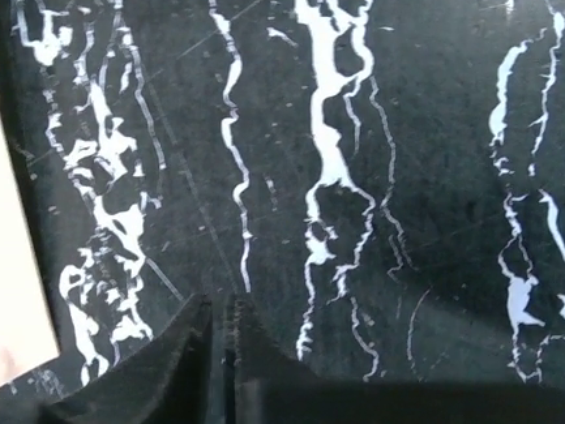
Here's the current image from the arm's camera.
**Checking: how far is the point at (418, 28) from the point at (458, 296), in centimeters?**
around 8.1 centimeters

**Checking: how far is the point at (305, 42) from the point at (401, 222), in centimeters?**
around 6.5 centimeters

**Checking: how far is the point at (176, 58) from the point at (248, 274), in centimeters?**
around 8.5 centimeters

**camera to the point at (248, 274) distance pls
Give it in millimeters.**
around 216 millimeters

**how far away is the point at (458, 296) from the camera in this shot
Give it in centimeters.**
around 17.9 centimeters

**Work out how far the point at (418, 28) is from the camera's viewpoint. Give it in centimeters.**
around 16.6 centimeters

